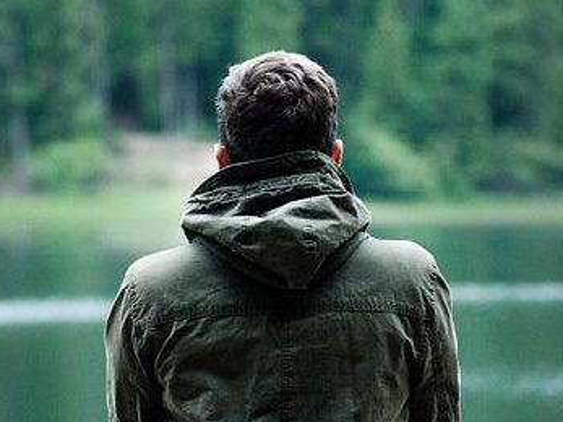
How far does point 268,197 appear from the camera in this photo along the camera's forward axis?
182 centimetres

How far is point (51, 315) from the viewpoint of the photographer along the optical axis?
1867 centimetres

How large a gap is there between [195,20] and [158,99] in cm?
232

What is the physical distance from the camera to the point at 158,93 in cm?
3867

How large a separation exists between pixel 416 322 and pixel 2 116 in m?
37.1

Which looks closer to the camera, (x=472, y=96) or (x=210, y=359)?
(x=210, y=359)

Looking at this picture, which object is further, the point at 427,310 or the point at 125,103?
the point at 125,103

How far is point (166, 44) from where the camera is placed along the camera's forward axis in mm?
38188

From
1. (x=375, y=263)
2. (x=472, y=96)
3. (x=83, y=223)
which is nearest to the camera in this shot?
(x=375, y=263)

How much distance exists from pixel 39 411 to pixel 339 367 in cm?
1264

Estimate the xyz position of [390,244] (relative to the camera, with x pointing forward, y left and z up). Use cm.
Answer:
(182, -12, -4)

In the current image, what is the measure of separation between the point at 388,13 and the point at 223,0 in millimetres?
3845

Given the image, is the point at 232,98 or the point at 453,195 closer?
the point at 232,98

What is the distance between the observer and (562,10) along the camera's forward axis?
125 ft

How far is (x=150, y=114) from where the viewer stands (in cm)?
3903

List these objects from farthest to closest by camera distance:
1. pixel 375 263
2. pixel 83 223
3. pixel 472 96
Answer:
pixel 472 96 → pixel 83 223 → pixel 375 263

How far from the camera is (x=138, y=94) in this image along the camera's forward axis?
39505 millimetres

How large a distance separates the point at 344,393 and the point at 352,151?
34461mm

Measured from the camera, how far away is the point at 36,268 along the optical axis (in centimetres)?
2329

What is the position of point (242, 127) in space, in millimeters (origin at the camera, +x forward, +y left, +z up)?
(1837, 43, 93)

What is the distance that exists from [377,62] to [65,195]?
777 centimetres

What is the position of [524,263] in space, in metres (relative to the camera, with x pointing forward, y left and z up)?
(23.50, -3.44, -0.74)

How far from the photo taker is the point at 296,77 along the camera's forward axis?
180 centimetres
